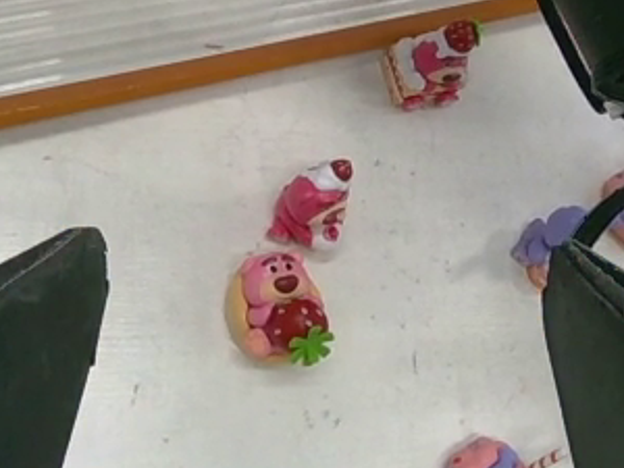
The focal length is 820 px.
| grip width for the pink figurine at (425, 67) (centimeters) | 5.7 |
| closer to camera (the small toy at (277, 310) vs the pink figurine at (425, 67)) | small toy |
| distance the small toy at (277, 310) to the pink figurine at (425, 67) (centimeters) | 18.8 |
